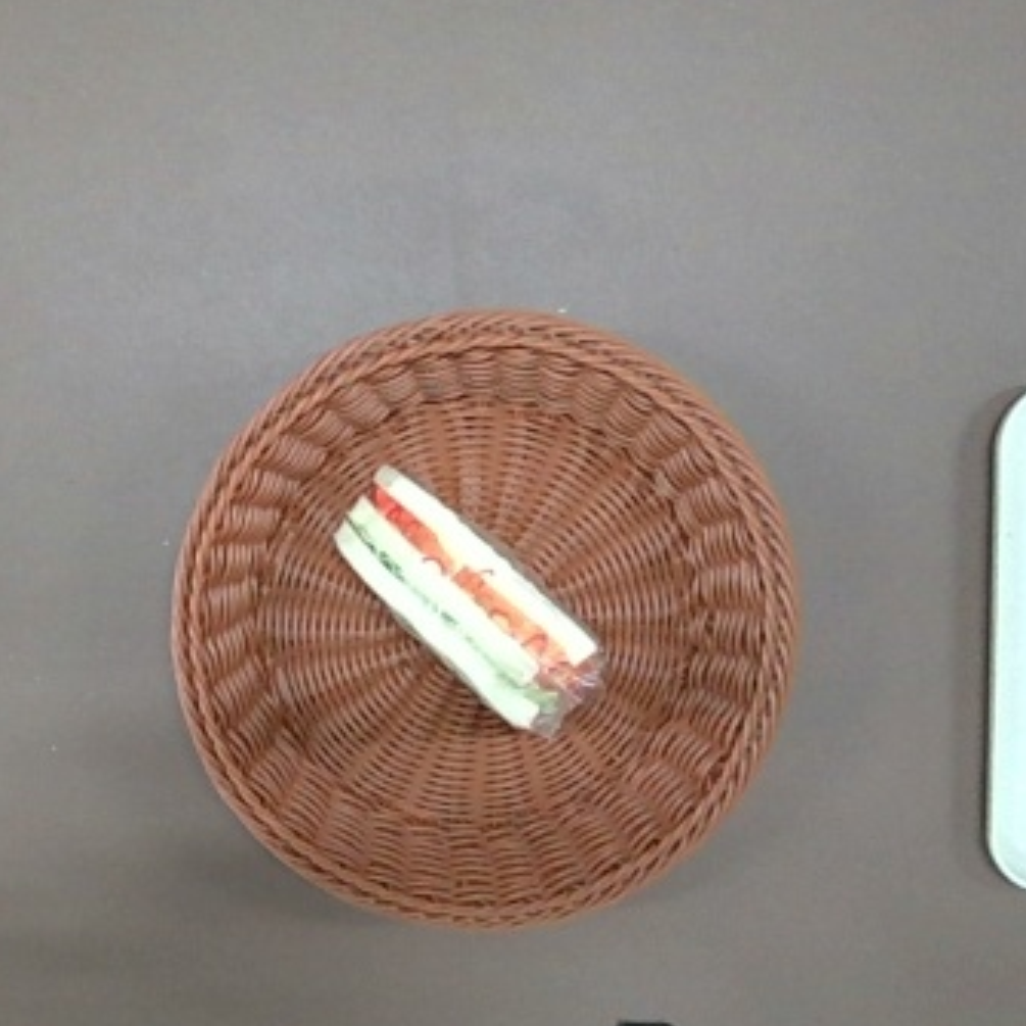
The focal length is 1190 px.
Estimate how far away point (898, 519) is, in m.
0.60
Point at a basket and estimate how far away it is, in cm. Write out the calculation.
Pixel: (362, 764)
Opposite edges: (176, 620), (794, 620)
Apparent span = 794 − 176 = 618 px
Real span ≈ 28.8 cm
Distance = focal length × real span / apparent span = 1190 × 28.8 / 618 = 55.5 cm
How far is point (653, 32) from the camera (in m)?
0.56
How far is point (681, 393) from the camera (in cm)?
53.2
